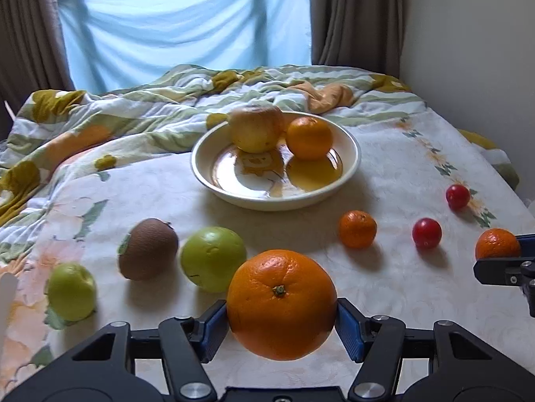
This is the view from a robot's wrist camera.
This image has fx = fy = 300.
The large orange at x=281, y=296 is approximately 0.050 m in width.
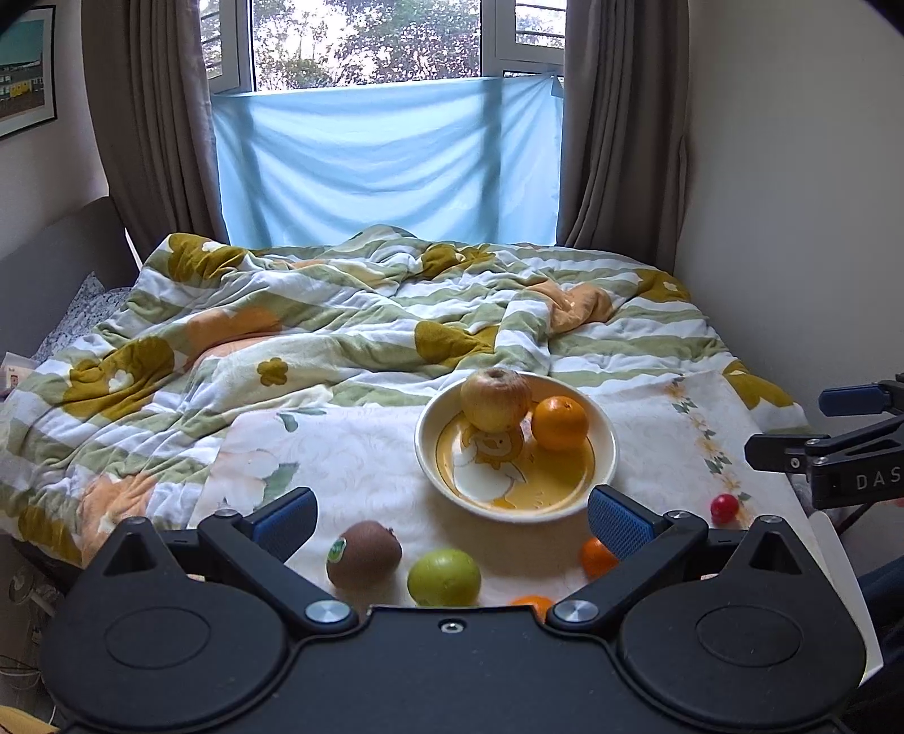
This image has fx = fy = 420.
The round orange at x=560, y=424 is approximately 0.057 m in width.
